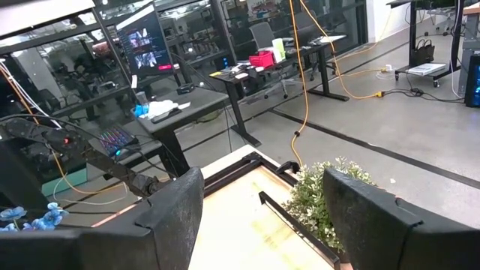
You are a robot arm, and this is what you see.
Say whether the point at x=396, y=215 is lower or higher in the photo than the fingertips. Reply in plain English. In the photo, the point at x=396, y=215 appears lower than the fingertips.
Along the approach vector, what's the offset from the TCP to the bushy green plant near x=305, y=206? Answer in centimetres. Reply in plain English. The approach depth from the fingertips to the bushy green plant near x=305, y=206 is about 26.6 cm.
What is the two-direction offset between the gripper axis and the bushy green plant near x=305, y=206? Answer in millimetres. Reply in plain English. The alignment correction needed for the bushy green plant near x=305, y=206 in the gripper's own frame is 98 mm to the right and 217 mm down.
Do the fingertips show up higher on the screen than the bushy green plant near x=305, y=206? Yes.
